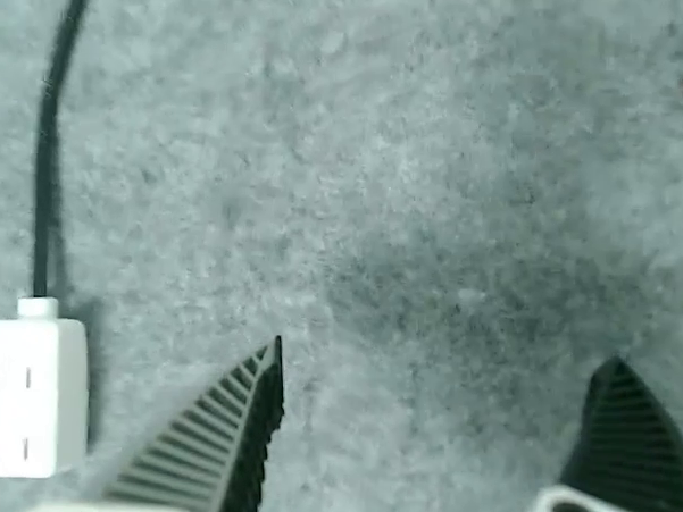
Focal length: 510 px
A string stretched from the outlet socket located at column 28, row 399 to the point at column 44, row 385 would measure 7 mm.
The point at column 327, row 401 and the point at column 441, row 429 sit about 39 mm from each other.
Of the pair the point at column 44, row 385 and the point at column 601, row 402, the one farther out is the point at column 44, row 385.
From the look of it, the outlet socket located at column 28, row 399 is 160 mm from the camera.
From where the picture was taken, the point at column 642, row 304 is about 168 mm away.
